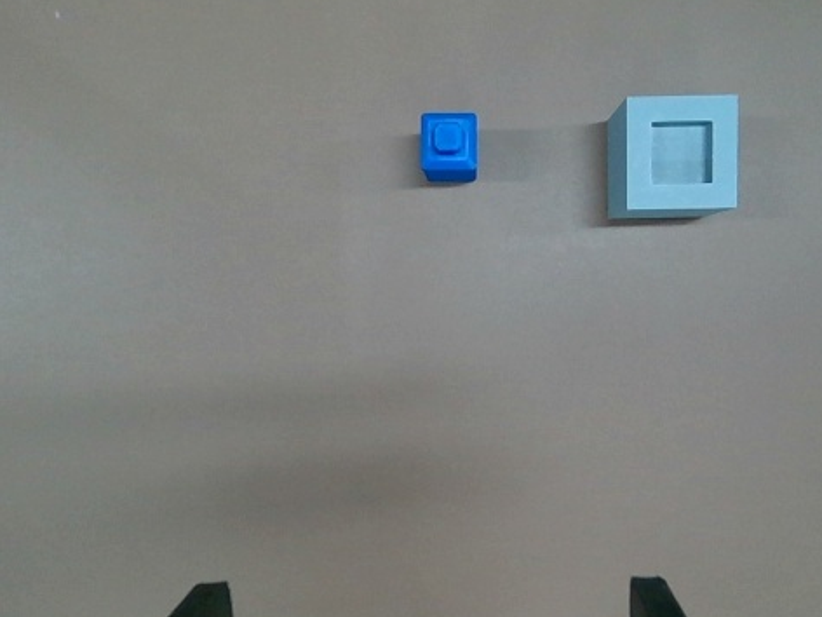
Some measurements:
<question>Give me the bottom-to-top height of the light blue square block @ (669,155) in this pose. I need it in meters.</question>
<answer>0.081</answer>
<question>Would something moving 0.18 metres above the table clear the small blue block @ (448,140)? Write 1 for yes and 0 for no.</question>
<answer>1</answer>
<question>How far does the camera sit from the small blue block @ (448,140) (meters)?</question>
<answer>0.546</answer>
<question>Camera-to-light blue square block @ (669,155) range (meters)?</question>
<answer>0.548</answer>
